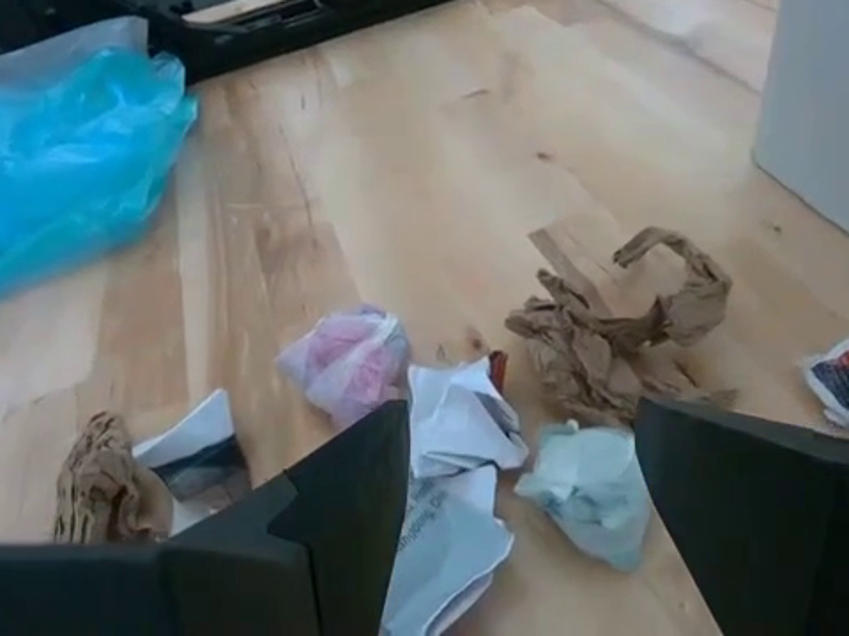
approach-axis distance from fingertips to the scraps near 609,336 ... 11.0 centimetres
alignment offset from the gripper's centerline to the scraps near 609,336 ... right 4.4 centimetres, then down 2.8 centimetres
